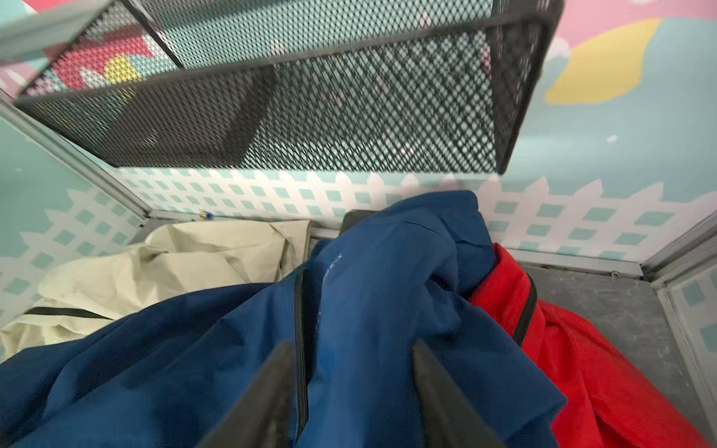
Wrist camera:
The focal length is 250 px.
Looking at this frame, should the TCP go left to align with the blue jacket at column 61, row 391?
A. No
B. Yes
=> B
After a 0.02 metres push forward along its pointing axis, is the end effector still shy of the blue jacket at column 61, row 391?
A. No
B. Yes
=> B
